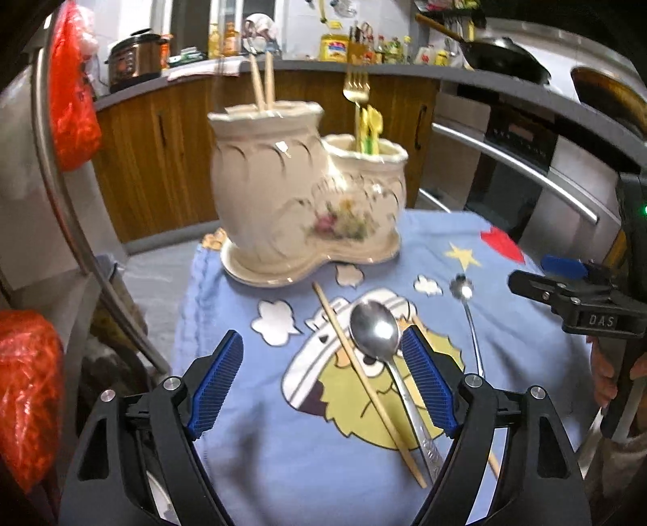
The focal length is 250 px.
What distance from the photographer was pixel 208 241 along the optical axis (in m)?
0.268

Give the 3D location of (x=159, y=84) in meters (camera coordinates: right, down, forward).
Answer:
(-0.608, -0.676, 0.576)

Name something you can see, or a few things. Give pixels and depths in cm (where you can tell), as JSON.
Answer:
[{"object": "steel pole", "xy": [59, 198]}, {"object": "small flower-bowl spoon", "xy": [463, 289], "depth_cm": 22.9}, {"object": "gold fork", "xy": [356, 91], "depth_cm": 22.2}, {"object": "cream double-pot holder", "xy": [299, 211], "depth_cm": 17.2}, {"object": "blue cloth", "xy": [251, 457], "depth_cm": 11.6}, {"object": "single chopstick", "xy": [365, 383], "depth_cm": 16.3}]

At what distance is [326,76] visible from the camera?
0.815 m

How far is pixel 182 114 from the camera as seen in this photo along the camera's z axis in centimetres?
71.5

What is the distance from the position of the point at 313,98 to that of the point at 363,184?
0.940 metres

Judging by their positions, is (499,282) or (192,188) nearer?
(499,282)

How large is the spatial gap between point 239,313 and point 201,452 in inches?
4.72

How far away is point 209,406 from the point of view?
0.235ft

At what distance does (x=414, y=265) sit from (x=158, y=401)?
26.0cm

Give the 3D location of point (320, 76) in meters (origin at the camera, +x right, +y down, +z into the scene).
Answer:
(-0.016, -0.787, 0.809)

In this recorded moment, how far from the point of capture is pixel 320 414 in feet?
0.475

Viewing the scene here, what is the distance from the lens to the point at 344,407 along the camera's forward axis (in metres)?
0.149

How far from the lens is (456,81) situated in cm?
43.8

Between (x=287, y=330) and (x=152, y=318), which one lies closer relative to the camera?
(x=287, y=330)

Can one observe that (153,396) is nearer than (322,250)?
Yes

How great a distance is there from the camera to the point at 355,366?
173mm

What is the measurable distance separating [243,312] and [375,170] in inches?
6.24
